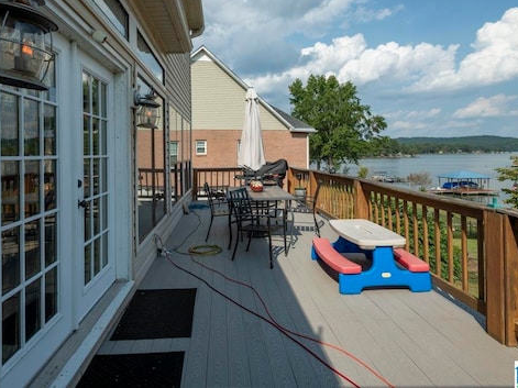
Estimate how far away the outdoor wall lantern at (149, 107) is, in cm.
344.1
